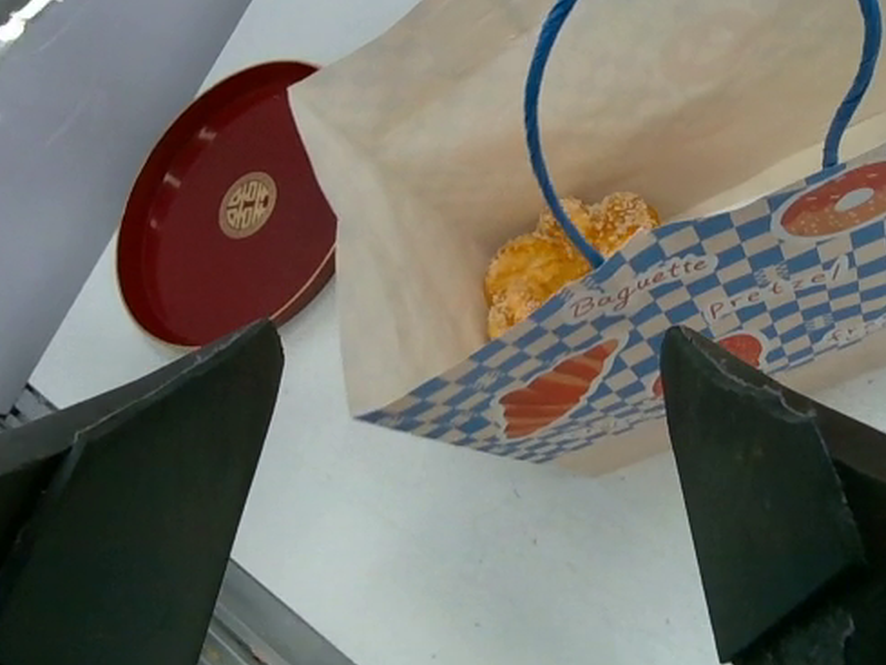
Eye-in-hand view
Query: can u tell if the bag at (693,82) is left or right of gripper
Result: right
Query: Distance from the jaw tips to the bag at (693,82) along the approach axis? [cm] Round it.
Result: 24
